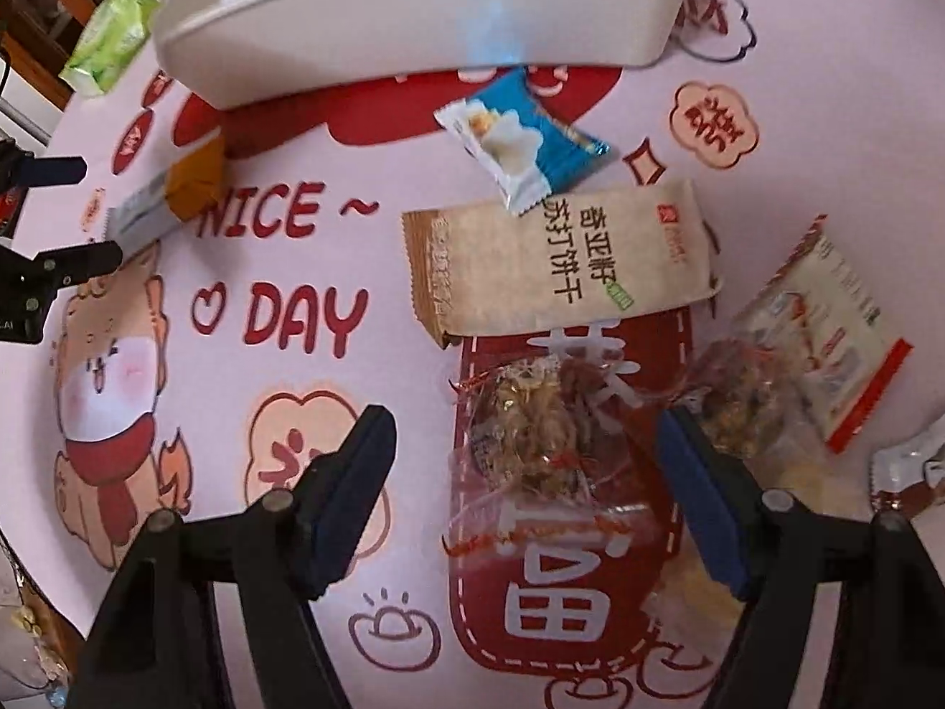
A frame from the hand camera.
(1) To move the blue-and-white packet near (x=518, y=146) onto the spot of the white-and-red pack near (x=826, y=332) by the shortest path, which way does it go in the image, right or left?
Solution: Right.
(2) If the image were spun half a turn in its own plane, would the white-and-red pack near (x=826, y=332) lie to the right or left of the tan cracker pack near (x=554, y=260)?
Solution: Left.
